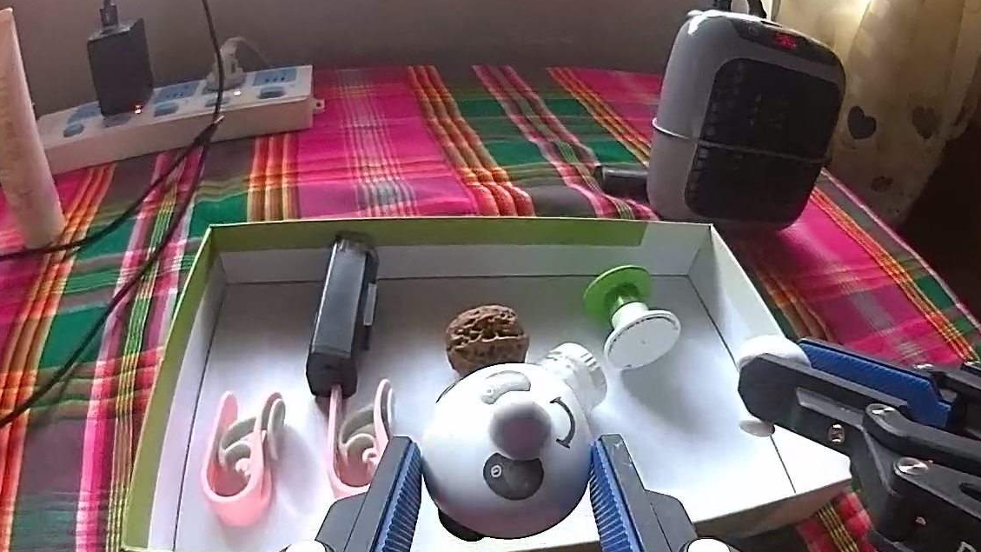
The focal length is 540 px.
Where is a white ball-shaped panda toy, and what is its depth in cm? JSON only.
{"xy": [506, 443], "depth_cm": 11.1}
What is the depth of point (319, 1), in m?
0.42
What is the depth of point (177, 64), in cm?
40.9
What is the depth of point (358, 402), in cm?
19.4
